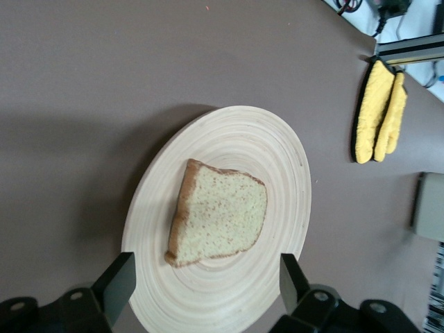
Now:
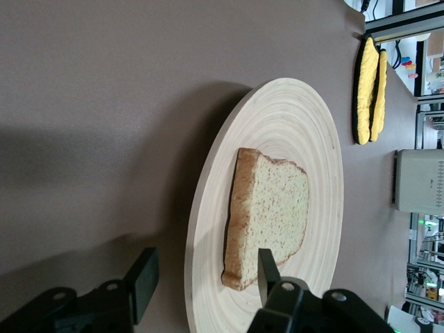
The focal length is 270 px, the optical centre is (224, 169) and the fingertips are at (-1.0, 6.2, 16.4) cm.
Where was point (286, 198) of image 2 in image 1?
[236, 203]
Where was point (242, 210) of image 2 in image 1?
[184, 207]
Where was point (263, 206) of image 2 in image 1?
[206, 206]
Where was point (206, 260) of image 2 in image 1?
[147, 240]
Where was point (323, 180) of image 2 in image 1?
[290, 192]
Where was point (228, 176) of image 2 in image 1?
[177, 179]
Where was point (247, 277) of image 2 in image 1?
[184, 259]
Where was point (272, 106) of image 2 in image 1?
[228, 127]
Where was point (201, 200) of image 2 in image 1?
[138, 194]
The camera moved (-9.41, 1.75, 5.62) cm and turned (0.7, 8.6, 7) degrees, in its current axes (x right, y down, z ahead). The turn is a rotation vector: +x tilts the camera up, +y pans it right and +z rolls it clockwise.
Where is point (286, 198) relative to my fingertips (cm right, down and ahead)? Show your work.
Same point in image 1: (236, 203)
Lens distortion: small
Without the rotation = (236, 203) rotated by (-0.7, -8.6, -7) degrees = (200, 207)
Parallax in x = 200 - 286 = -86 px
Pixels from centre = 200 - 224 = -24 px
Depth = (focal length × move right - pixels from centre × move ahead) / parallax = (270 × (-9.41) - (-24) × 5.62) / (-86) = (-2540.7 - (-134.88)) / (-86) = -2405.82 / (-86) = 28.0 cm
Right of the camera = (x - centre x) × depth / focal length = (286 - 224) × 28.0 / 270 = 6.4 cm
Down from the camera = (y - centre y) × depth / focal length = (198 - 169) × 28.0 / 270 = 3.0 cm
From the fingertips = (right, down, depth) - fingertips = (6.4, 3.0, 28.0) - (-1.0, 6.2, 16.4) = (7.4, -3.2, 11.6) cm
If I closed now, would that point be between the fingertips? no
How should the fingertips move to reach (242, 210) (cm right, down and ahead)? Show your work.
Same point in image 1: (184, 207)
Lens distortion: small
Without the rotation = (184, 207) rotated by (-0.7, -8.6, -7) degrees = (147, 219)
Parallax in x = 147 - 242 = -95 px
Pixels from centre = 147 - 224 = -77 px
Depth = (focal length × move right - pixels from centre × move ahead) / parallax = (270 × (-9.41) - (-77) × 5.62) / (-95) = (-2540.7 - (-432.74)) / (-95) = -2107.96 / (-95) = 22.2 cm
Right of the camera = (x - centre x) × depth / focal length = (242 - 224) × 22.2 / 270 = 1.5 cm
Down from the camera = (y - centre y) × depth / focal length = (210 - 169) × 22.2 / 270 = 3.4 cm
From the fingertips = (right, down, depth) - fingertips = (1.5, 3.4, 22.2) - (-1.0, 6.2, 16.4) = (2.5, -2.8, 5.8) cm
If I closed now, would that point be between the fingertips? no
